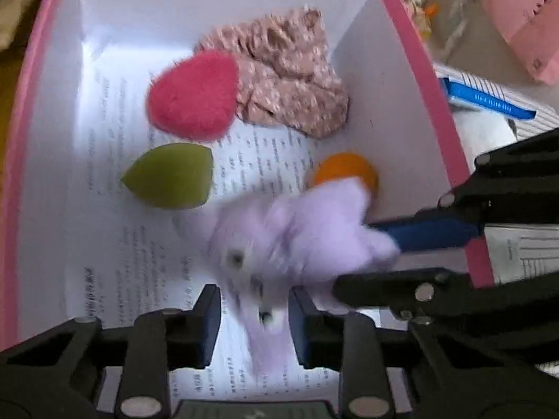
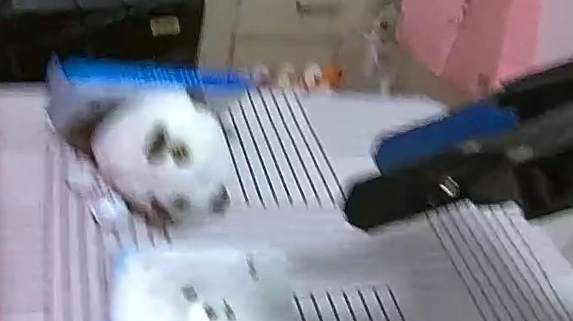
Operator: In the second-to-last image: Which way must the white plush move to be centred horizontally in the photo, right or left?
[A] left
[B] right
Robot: A
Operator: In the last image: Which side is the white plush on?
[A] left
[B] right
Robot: A
